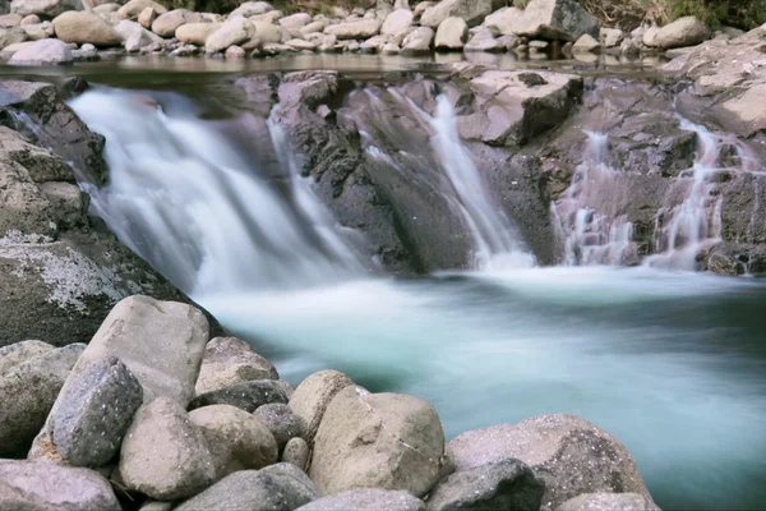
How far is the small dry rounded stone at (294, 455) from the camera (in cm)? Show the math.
Edges: (303, 439), (293, 464)
Actual size ≈ 9.9 cm
Size in pixels = √((303 − 293)² + (464 − 439)²) = 27 px
Focal length ≈ 900 px
Distance = focal length × actual size / size in pixels = 900 × 9.9 / 27 = 330.0 cm
